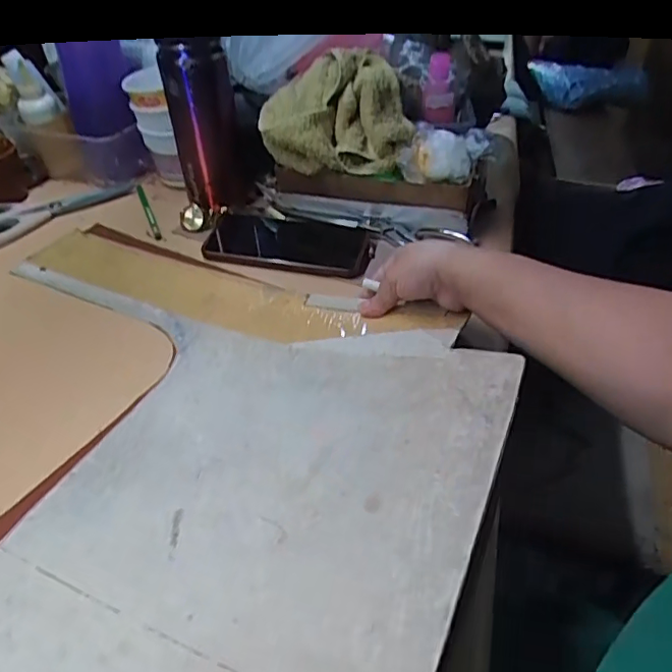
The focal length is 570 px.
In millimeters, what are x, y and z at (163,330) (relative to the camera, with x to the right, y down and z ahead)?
(-156, -5, 519)

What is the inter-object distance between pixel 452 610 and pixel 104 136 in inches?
24.52

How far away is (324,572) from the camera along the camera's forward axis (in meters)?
0.321

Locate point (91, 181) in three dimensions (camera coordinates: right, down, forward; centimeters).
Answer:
(-30.8, -19.4, 72.3)

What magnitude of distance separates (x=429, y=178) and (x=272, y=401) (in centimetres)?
30.6

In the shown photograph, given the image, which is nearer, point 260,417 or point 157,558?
point 157,558

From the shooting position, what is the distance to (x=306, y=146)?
587 mm

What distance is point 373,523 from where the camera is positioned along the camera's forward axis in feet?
1.112

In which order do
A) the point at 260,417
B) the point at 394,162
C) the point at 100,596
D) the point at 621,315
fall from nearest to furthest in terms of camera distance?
1. the point at 100,596
2. the point at 621,315
3. the point at 260,417
4. the point at 394,162

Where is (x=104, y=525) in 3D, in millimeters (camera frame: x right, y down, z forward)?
(-148, 121, 366)

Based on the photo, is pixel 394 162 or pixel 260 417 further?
pixel 394 162

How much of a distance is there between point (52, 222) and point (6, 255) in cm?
6.7

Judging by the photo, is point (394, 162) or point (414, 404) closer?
point (414, 404)

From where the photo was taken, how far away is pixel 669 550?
65.6 cm

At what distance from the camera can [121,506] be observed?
0.376 m

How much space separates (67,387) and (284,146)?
0.317 meters

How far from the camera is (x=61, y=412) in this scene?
0.505 m

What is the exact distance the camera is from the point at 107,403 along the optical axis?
505 mm

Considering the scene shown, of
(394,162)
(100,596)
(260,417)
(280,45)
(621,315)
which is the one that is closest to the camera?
(100,596)

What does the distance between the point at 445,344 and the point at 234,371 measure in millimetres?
170

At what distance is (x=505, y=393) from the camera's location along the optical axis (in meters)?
0.387

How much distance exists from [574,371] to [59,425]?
16.57 inches

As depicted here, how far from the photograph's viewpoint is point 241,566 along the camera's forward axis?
0.334 meters
